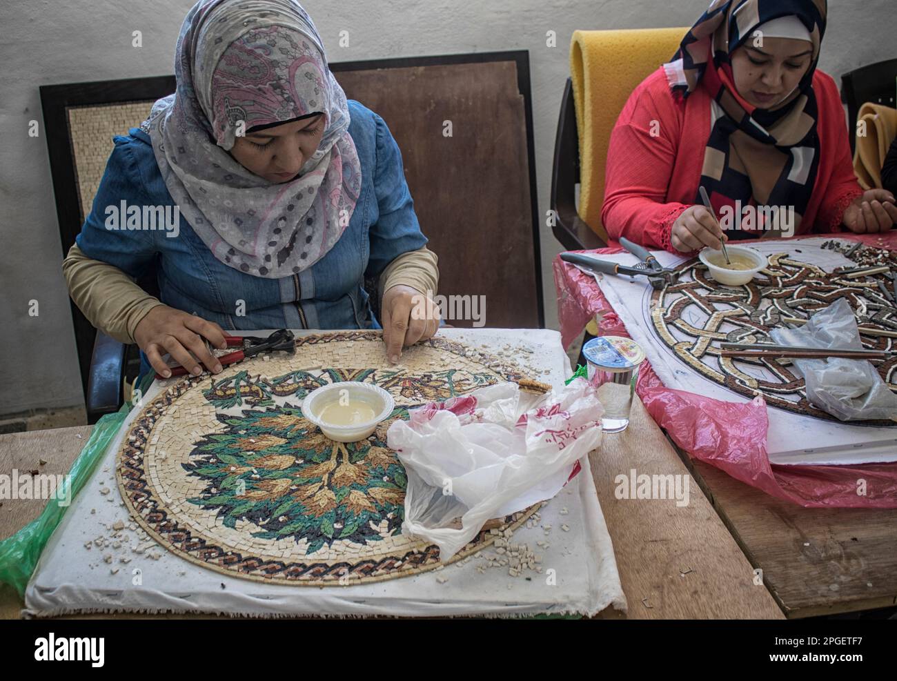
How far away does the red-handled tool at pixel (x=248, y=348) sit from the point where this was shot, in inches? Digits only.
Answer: 44.3
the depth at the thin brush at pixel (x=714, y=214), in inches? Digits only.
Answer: 61.3
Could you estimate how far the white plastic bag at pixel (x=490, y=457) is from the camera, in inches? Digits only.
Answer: 35.0
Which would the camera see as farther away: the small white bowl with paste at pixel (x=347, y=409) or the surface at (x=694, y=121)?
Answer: surface at (x=694, y=121)
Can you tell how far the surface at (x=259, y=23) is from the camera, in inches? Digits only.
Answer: 42.2
